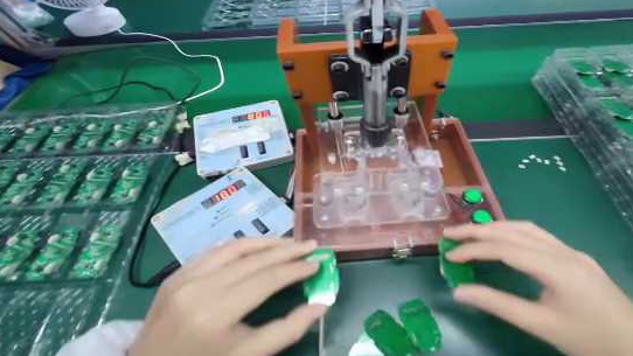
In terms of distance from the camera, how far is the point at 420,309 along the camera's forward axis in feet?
1.274

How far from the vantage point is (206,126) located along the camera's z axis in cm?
50.1

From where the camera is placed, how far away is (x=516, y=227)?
1.008 ft

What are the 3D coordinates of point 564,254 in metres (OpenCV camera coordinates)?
(0.169, 0.067, 0.269)

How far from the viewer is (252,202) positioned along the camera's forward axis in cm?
44.0

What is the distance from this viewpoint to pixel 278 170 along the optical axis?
49.7cm

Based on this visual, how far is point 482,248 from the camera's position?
29.4 centimetres

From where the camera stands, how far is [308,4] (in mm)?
715

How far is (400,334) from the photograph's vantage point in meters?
0.378

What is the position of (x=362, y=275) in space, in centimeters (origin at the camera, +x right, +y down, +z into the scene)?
(5.2, 13.1, 45.3)

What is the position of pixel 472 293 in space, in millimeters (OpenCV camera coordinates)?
(112, 104, 297)

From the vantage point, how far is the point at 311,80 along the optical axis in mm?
260
